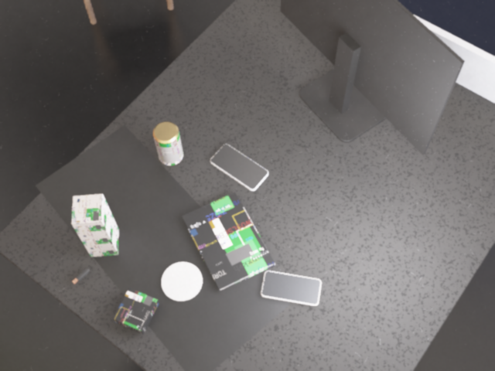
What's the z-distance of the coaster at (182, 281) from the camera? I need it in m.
1.64
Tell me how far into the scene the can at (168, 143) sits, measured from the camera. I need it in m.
1.69
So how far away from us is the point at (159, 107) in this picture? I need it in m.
1.89
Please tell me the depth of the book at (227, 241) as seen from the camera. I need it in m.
1.67
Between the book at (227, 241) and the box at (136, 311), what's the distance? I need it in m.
0.28
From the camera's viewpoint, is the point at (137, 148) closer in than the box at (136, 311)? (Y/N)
N
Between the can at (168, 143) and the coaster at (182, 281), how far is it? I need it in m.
0.35
